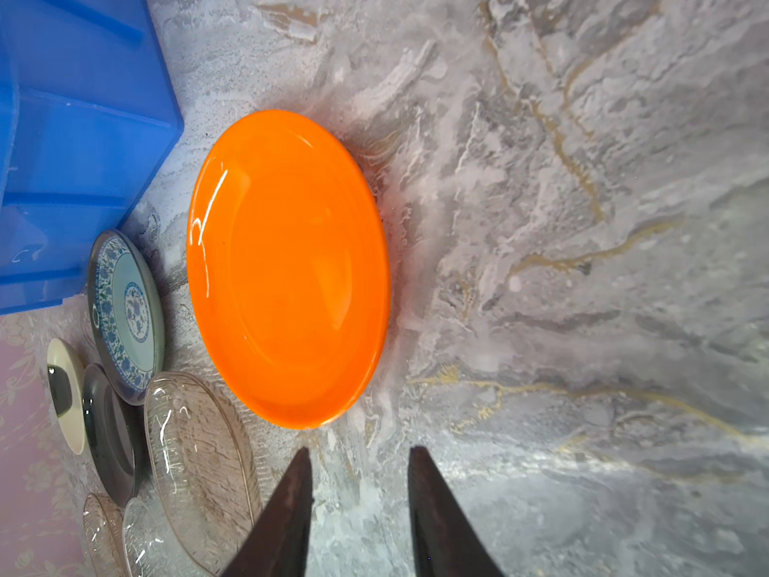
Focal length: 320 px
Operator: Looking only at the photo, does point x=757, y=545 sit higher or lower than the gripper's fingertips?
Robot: lower
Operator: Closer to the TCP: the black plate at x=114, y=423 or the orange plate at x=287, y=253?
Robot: the orange plate
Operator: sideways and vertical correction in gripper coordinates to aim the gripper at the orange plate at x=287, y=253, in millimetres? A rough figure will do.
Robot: 40 mm to the left, 21 mm up
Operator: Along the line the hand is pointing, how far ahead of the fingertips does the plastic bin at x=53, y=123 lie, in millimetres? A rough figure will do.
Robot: approximately 131 mm
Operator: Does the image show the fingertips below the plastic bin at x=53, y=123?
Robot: yes
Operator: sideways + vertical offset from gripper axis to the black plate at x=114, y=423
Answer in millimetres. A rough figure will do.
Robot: 278 mm to the left, 210 mm down
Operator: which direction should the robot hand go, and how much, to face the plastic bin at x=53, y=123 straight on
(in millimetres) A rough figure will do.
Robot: 168 mm to the left, 82 mm up
